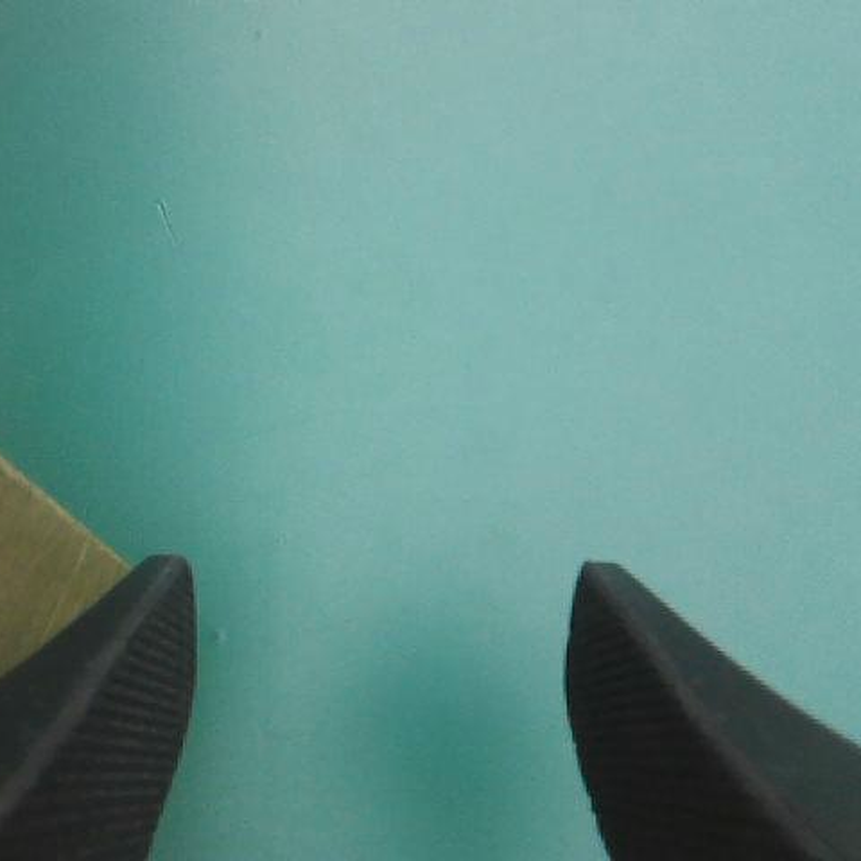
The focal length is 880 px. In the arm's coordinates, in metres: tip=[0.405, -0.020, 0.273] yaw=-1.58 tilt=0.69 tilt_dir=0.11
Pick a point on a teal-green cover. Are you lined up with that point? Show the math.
Teal-green cover: at (386, 309)
Where the gripper would land, going straight down: (427, 659)
Offset right in the picture ≈ -0.015 m
Offset up in the picture ≈ 0.129 m
Picture right, in the arm's axes = (cos(yaw), sin(yaw)) = (cos(-1.58), sin(-1.58)) = (-0.009, -1.000)
Picture up, in the arm's axes = (-sin(yaw), cos(yaw)) = (1.000, -0.009)
Move = offset right · picture right + offset up · picture up = -0.015 · (-0.009, -1.000) + 0.129 · (1.000, -0.009) = (0.129, 0.014) m
Goal = tip + move = (0.405, -0.020) + (0.129, 0.014) = (0.534, -0.006) m
Distance to move = √(0.129² + 0.014²) = 0.130 m
Lined up (within 0.02 m)? 0.130 ≥ 0.02, so no
